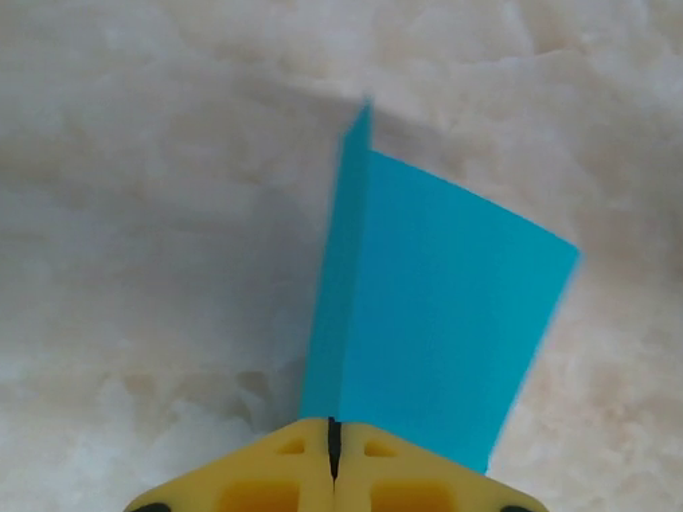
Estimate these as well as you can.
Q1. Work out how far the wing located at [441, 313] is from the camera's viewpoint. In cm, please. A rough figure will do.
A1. 21

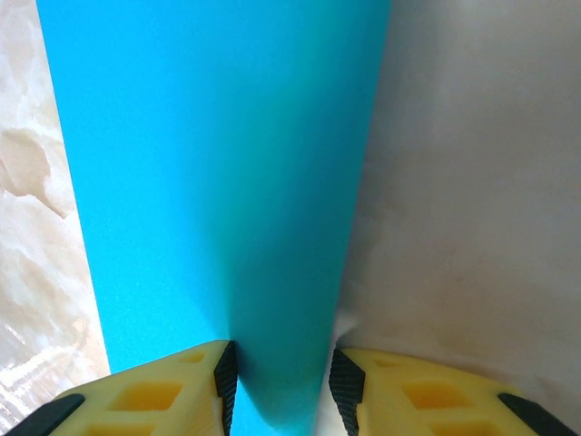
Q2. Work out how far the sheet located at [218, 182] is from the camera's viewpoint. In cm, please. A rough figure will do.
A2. 8

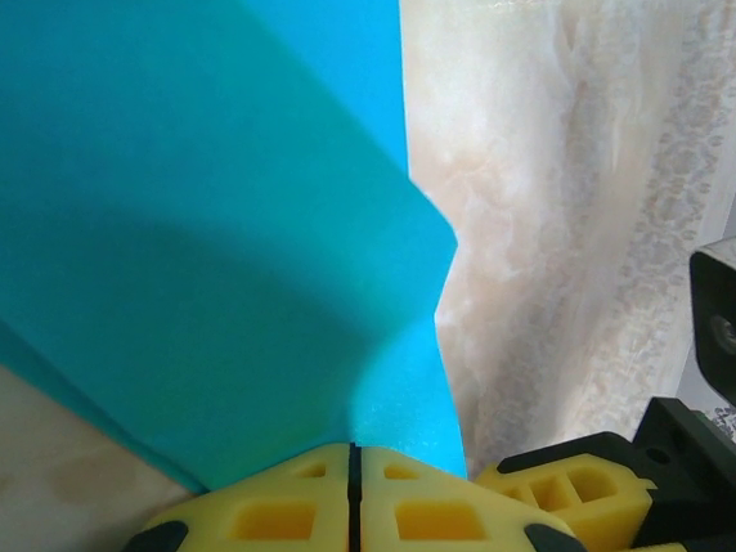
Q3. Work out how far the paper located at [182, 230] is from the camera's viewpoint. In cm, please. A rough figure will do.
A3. 6

